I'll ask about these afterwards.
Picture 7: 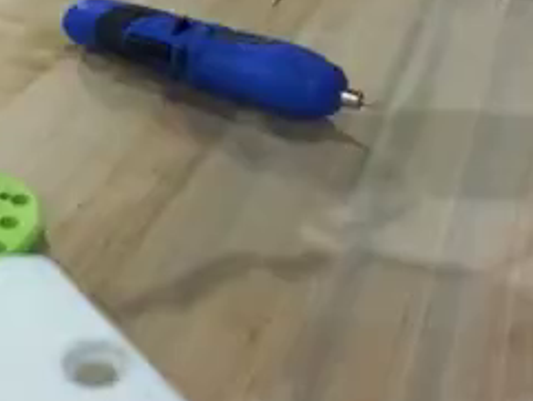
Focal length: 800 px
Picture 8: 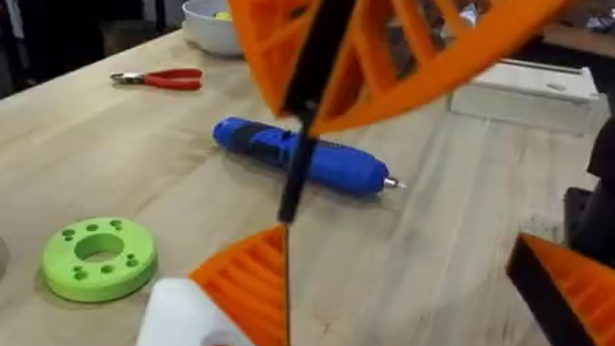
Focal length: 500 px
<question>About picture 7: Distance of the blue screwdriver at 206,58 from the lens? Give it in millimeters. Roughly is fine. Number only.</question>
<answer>522</answer>
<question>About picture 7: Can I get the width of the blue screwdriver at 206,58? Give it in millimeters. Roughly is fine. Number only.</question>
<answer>43</answer>
